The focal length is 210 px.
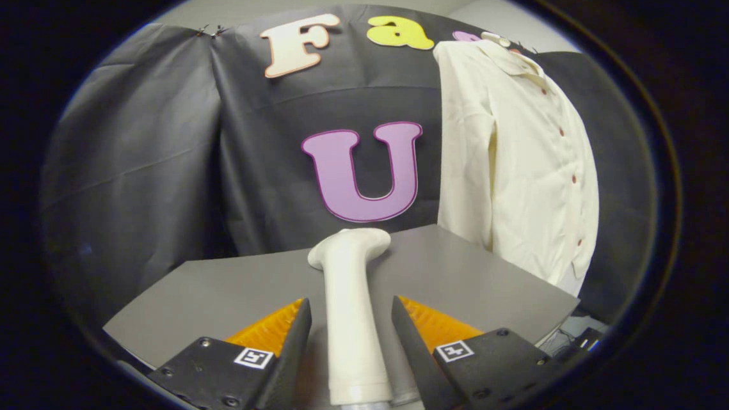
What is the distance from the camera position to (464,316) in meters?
0.127

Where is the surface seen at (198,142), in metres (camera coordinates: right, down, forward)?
(-0.374, -0.173, 0.348)

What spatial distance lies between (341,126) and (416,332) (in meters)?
0.526

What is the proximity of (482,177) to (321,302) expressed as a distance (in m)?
0.239

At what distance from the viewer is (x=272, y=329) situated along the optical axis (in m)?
0.087

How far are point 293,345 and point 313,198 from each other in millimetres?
503

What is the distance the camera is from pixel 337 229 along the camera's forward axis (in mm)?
590

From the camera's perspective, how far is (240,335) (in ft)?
0.242

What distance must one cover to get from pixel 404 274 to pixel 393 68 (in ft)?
2.014

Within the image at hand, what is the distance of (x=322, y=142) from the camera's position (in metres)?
0.515

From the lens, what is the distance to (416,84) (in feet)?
1.634

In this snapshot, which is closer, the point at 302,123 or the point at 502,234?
the point at 502,234

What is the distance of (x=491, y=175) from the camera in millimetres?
226

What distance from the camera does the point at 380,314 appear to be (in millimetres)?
148

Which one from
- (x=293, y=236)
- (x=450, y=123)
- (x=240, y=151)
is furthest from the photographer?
(x=293, y=236)

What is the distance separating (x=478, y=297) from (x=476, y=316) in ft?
0.089

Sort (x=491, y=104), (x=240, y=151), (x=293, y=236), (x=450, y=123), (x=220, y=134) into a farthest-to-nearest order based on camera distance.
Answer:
(x=293, y=236) → (x=240, y=151) → (x=220, y=134) → (x=450, y=123) → (x=491, y=104)

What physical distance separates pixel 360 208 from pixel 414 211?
0.147 metres

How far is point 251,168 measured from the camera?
1.594 feet

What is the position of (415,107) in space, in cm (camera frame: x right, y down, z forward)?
(14.4, -31.0, 50.9)

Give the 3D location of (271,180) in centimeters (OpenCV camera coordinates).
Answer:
(-24.6, -7.8, 51.4)

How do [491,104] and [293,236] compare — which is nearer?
[491,104]

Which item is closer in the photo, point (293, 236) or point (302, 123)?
point (302, 123)
